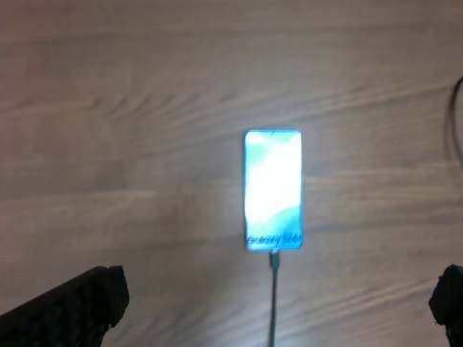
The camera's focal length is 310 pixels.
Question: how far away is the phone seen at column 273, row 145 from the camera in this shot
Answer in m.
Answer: 0.419 meters

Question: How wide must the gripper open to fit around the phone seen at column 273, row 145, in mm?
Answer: 75 millimeters

